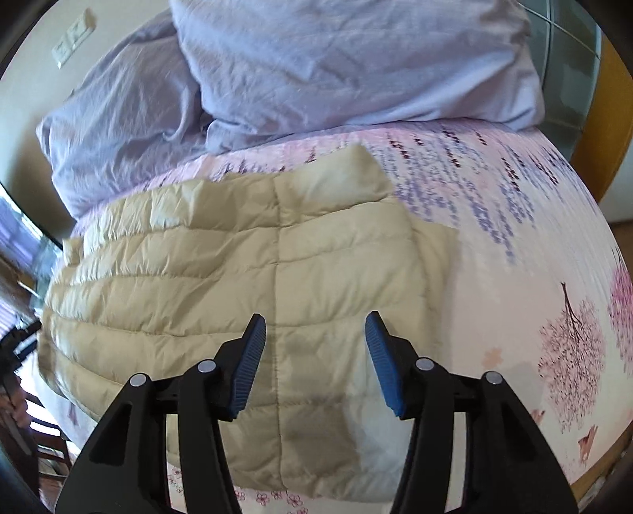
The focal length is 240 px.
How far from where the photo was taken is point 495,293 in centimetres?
17.5

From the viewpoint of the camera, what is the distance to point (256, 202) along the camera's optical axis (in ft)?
0.687

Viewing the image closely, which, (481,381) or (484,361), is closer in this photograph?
(481,381)

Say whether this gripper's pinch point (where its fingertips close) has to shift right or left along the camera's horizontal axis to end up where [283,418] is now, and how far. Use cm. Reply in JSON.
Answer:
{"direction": "left", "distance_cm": 2.1}

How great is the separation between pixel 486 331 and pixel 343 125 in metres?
0.342

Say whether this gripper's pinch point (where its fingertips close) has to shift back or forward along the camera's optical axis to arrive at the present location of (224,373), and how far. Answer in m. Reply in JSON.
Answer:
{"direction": "back", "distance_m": 0.055}

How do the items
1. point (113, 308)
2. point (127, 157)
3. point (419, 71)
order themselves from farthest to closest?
point (127, 157) → point (419, 71) → point (113, 308)

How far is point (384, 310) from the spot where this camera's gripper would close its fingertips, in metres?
0.040

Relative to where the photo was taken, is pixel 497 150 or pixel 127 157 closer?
pixel 497 150

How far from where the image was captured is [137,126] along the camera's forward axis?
312mm

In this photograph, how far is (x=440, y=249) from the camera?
16.9 cm

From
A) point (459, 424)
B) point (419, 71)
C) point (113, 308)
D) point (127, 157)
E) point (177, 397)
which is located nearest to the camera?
point (177, 397)

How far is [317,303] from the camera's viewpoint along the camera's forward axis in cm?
15.1

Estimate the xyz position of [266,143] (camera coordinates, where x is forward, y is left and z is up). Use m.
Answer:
(0.367, 0.083, 0.189)

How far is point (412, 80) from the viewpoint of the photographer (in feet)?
0.862

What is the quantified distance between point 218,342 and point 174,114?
0.416m

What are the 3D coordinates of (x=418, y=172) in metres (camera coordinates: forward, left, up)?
(0.268, -0.126, 0.104)

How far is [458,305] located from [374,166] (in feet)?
0.455

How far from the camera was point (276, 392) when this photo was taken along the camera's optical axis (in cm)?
13.1

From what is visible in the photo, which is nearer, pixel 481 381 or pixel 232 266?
pixel 481 381

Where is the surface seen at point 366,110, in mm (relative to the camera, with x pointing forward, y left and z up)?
(311, -75, 219)

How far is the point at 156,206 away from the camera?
188mm

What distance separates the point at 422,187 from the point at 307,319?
204 millimetres

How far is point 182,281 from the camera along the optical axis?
15.4 centimetres

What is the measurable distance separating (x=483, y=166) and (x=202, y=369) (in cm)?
36.4

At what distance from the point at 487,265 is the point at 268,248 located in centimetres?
20.1

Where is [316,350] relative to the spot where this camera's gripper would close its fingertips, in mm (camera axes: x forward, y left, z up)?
(9, 1, -19)
